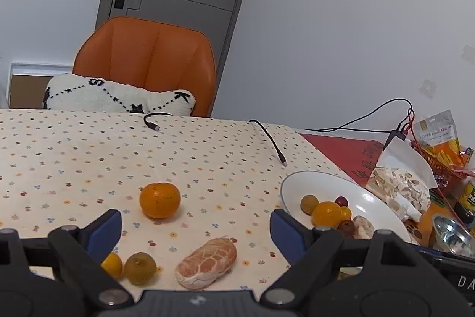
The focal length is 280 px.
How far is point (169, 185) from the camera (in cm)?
29.6
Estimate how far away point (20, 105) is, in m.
1.400
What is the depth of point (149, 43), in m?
0.924
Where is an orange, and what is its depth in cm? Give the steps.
Position in the image: (161, 198)
Edges: (139, 200), (180, 200)
Size in the image = 180 - 139 = 41 px
Actual size ≈ 4.3 cm
Depth = focal length · actual size / size in the image = 280 · 4.3 / 41 = 29.4 cm
